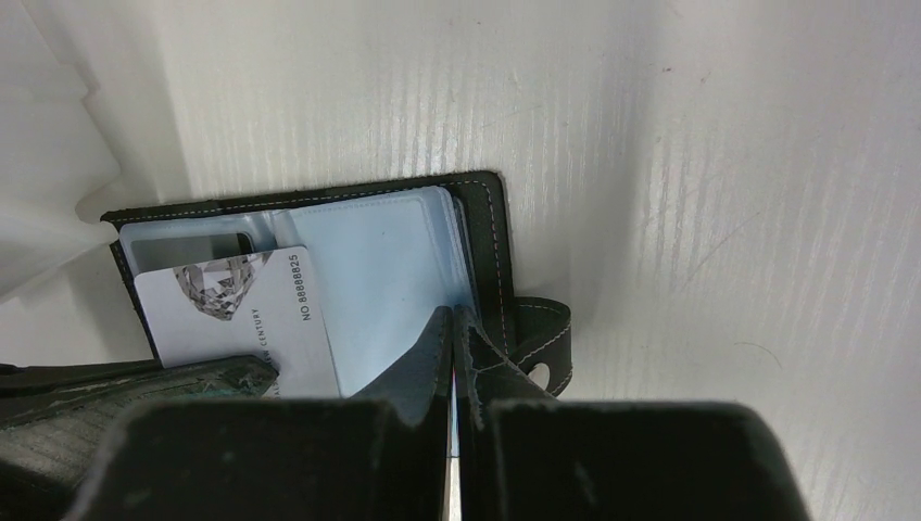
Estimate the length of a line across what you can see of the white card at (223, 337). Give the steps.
True span ≈ 5.6 cm
Opposite edges: (157, 350), (323, 319)
Apparent span = √((323 - 157)² + (350 - 319)²) = 169 px
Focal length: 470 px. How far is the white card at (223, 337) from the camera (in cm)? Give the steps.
Depth = focal length × true span / apparent span = 470 × 5.6 / 169 = 15.6 cm
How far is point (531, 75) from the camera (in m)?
0.13
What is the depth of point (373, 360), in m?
0.17
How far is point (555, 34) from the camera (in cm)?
12.4
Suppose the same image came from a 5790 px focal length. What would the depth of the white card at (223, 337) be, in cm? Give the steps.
Depth = focal length × true span / apparent span = 5790 × 5.6 / 169 = 191.9 cm
